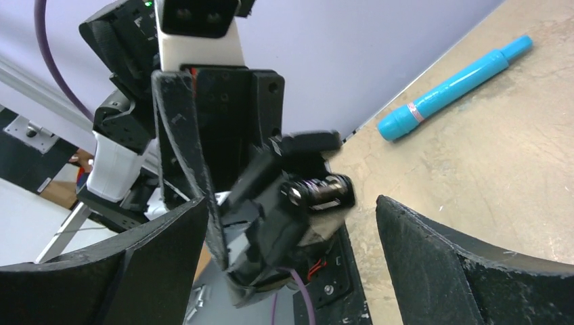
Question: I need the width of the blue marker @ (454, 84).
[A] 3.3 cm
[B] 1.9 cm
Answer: [A]

